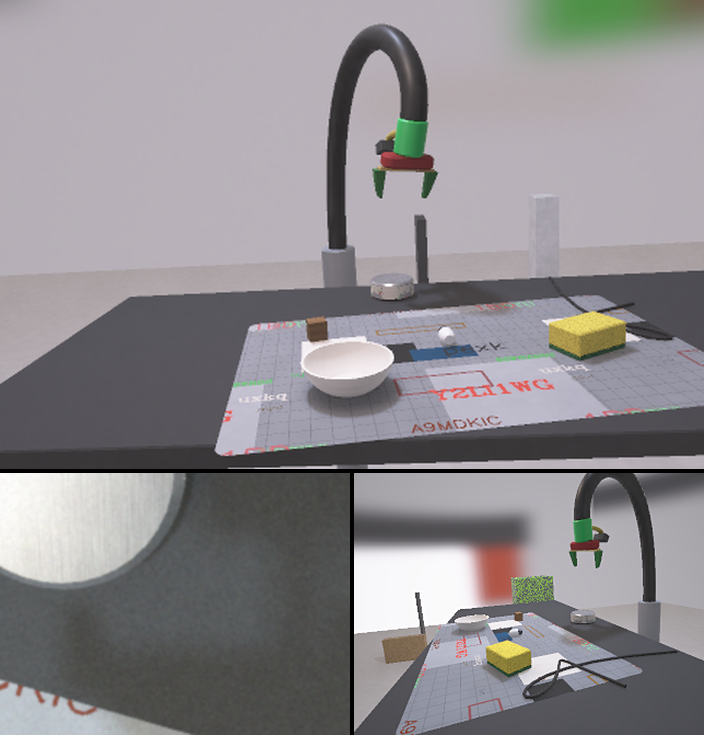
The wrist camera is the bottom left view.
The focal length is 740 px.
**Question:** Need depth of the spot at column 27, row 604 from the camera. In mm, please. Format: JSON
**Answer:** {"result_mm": 295}

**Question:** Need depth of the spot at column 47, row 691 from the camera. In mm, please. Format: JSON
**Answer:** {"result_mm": 311}

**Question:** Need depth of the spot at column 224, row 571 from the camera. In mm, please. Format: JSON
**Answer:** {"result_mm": 291}

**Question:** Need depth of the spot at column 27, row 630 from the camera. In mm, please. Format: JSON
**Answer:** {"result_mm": 300}

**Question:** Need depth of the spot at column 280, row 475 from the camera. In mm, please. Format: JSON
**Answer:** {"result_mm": 277}

